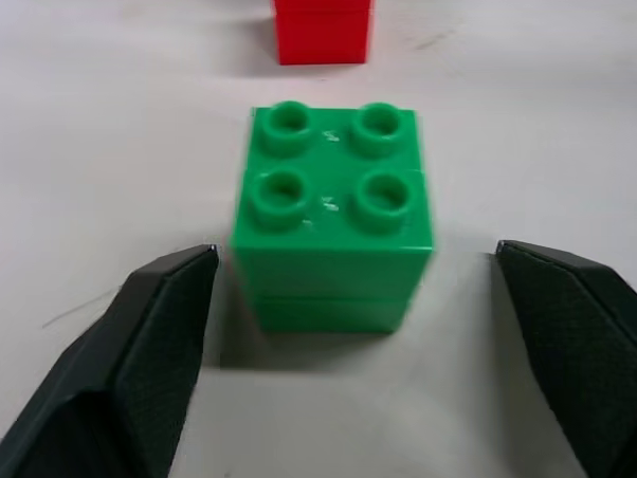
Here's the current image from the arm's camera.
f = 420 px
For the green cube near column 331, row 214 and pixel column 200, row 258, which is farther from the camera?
pixel column 200, row 258
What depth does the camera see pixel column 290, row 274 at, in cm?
roughly 6.9 cm
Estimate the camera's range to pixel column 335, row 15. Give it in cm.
roughly 12.1 cm
